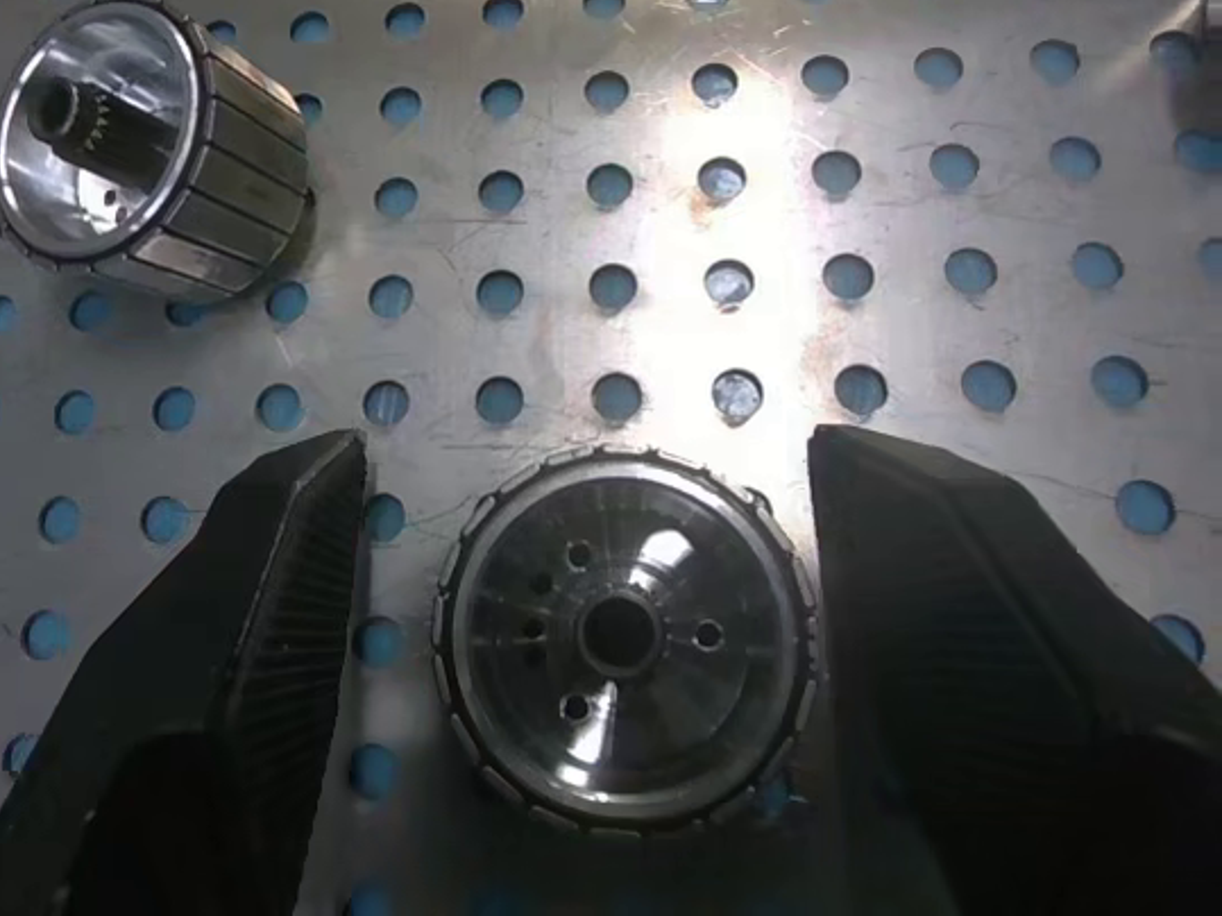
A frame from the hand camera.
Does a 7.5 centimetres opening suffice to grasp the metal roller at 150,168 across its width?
yes

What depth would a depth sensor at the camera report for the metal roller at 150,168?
11.2 centimetres

